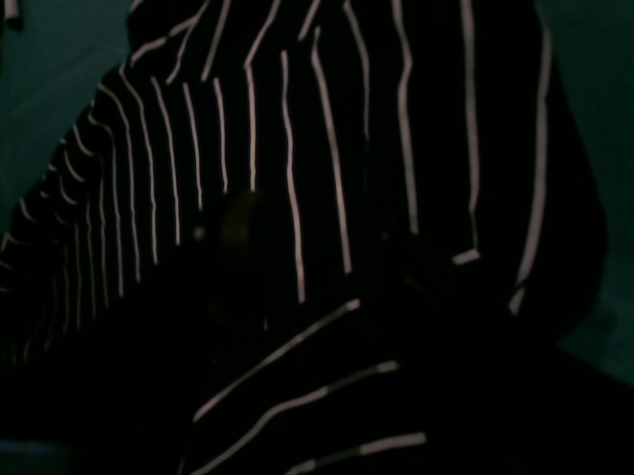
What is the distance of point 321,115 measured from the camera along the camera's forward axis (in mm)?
192

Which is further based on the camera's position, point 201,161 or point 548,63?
point 201,161

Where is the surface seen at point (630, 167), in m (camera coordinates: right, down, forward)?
(0.111, -0.025, 0.130)

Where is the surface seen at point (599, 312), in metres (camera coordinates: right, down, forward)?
(0.102, 0.027, 0.133)

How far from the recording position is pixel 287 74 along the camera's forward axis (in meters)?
0.206

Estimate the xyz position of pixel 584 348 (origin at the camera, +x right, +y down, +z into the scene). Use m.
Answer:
(0.098, 0.041, 0.134)

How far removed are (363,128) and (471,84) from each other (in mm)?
50

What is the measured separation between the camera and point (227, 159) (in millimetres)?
230

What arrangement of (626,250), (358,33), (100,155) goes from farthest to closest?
(100,155)
(358,33)
(626,250)

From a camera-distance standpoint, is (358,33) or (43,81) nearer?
(358,33)

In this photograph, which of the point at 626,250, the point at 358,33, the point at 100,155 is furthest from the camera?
the point at 100,155

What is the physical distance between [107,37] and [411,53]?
285 millimetres

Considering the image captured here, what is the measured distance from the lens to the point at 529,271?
14.0 cm

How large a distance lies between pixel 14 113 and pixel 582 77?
547 millimetres

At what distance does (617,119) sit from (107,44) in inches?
14.34

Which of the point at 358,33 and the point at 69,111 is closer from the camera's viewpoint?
the point at 358,33

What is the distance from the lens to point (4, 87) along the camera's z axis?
43.6 cm

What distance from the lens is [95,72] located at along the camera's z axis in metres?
0.321

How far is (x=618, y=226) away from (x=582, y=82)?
55 mm

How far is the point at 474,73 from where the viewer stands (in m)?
0.153

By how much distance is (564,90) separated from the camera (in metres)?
0.140

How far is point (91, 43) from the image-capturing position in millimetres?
326

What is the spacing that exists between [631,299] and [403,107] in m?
0.114
